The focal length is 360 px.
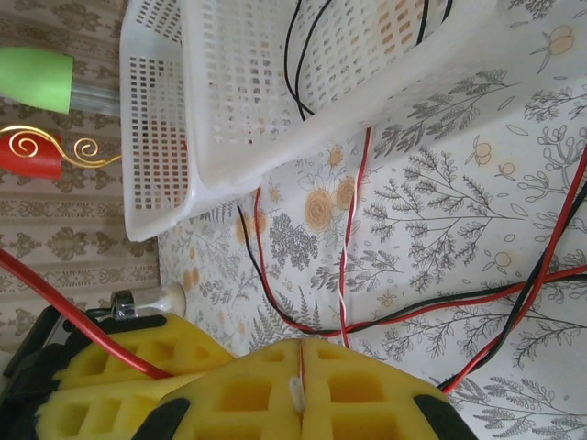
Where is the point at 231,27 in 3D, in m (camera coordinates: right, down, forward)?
(-0.064, -0.189, 0.350)

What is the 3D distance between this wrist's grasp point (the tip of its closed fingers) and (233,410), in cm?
2.9

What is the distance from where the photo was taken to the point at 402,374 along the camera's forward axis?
0.07 metres

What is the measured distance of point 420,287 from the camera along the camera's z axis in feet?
0.86

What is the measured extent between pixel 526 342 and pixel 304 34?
32.5 cm

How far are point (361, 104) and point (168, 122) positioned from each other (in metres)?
0.48

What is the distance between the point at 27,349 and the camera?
0.14 metres

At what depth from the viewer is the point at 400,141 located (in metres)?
0.28

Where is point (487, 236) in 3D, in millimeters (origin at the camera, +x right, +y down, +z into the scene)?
(120, 10, 223)

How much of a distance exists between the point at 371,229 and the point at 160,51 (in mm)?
485

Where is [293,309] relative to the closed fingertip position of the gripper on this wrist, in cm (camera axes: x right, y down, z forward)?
(-0.4, 5.9, 28.7)

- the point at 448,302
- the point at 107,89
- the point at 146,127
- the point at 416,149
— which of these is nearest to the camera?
the point at 448,302

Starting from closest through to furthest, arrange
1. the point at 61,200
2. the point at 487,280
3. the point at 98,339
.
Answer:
the point at 98,339 < the point at 487,280 < the point at 61,200

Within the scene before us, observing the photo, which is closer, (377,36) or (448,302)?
(448,302)

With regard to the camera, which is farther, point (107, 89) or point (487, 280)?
point (107, 89)

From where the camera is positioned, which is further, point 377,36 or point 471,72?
point 377,36

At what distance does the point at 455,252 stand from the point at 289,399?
20.8 centimetres

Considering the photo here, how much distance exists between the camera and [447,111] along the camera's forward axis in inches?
9.66

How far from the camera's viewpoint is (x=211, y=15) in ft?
1.13

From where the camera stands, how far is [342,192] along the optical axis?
0.32 metres

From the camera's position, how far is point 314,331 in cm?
35.2

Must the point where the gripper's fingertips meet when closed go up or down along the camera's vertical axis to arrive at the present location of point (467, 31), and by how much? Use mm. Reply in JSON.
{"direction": "up", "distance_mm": 105}

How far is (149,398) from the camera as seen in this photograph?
0.11 m

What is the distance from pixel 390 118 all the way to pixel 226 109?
0.15 meters

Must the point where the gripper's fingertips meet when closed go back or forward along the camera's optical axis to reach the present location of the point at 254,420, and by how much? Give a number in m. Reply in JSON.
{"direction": "back", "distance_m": 0.034}

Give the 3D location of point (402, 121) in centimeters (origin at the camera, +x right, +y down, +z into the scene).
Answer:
(8.1, -7.5, 27.4)

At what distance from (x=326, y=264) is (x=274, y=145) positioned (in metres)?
0.15
